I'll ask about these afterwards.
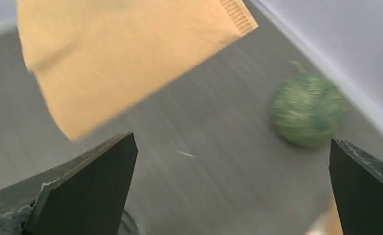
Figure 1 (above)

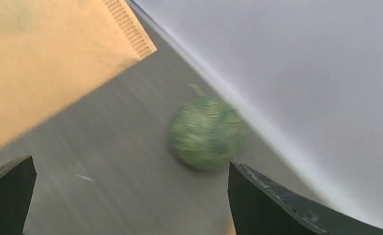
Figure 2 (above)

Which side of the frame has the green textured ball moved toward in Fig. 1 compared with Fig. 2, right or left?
right
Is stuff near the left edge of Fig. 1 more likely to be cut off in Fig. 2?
yes
